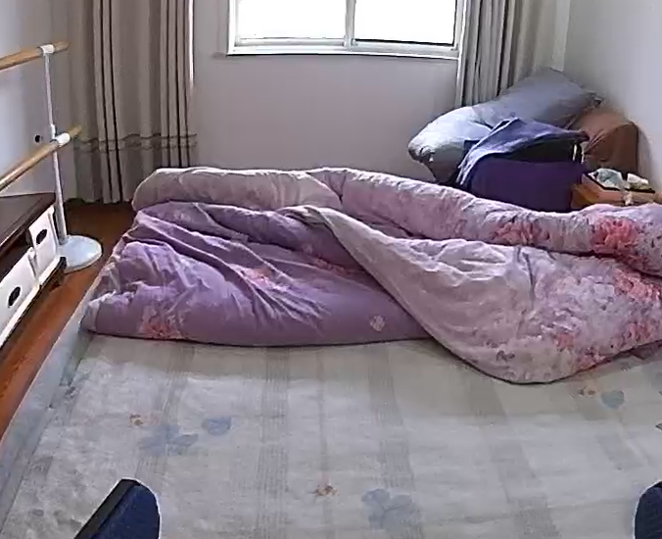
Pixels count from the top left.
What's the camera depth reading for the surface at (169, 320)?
The camera is separated from the surface at (169, 320) by 134.2 centimeters.
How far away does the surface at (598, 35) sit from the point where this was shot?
From the viewpoint of this photo, the surface at (598, 35) is 302.2 centimeters away.
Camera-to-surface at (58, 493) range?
The camera's distance to the surface at (58, 493) comes out to 89.6 centimeters.
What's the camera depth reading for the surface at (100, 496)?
From where the picture was taken, the surface at (100, 496) is about 90.6 centimeters away.
